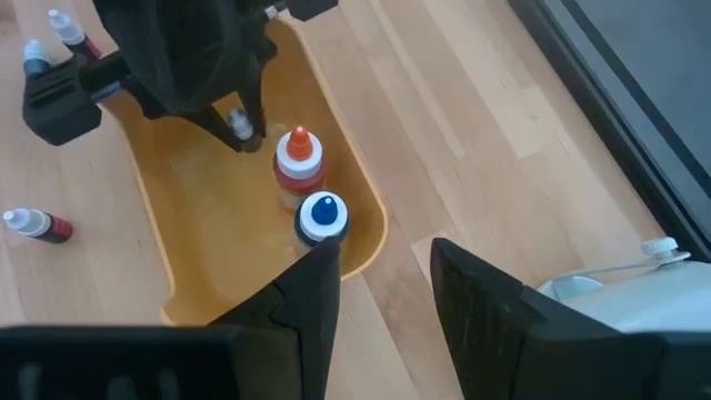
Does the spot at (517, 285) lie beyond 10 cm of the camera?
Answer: no
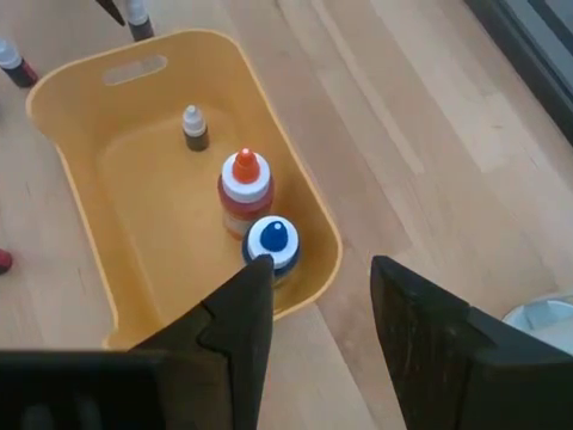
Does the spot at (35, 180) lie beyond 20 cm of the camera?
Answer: yes
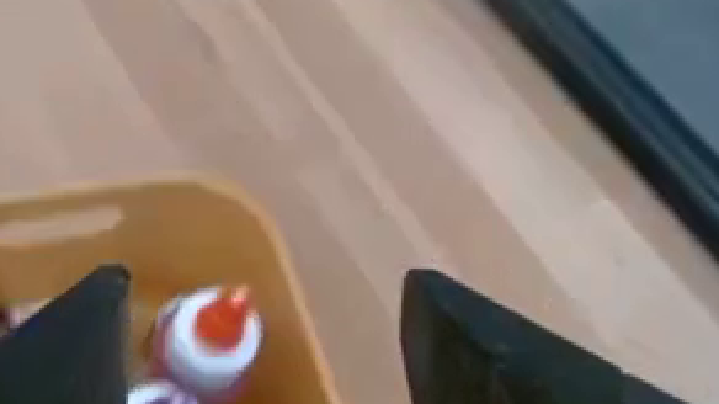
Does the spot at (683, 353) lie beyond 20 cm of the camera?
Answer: yes
